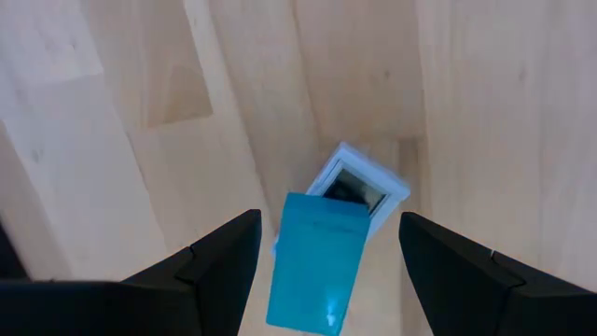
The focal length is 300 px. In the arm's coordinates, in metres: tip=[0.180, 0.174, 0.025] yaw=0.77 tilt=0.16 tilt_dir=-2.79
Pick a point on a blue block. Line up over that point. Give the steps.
Blue block: at (324, 229)
Spot straight below the gripper: (329, 223)
Gap right in the image ≈ -0.002 m
Gap up in the image ≈ -0.002 m
Image right, in the arm's axes = (cos(yaw), sin(yaw)) = (cos(0.77), sin(0.77)) = (0.718, 0.696)
Image up, in the arm's axes = (-sin(yaw), cos(yaw)) = (-0.696, 0.718)
Move = gap right × image right + gap up × image up = -0.002 × (0.718, 0.696) + (-0.002) × (-0.696, 0.718) = (0.000, -0.003) m
Target = tip + move = (0.180, 0.174) + (0.000, -0.003) = (0.180, 0.171) m
Distance to move = √(0.000² + (-0.003)²) = 0.003 m
Already lined up (within 0.02 m)? 0.003 < 0.02, so yes
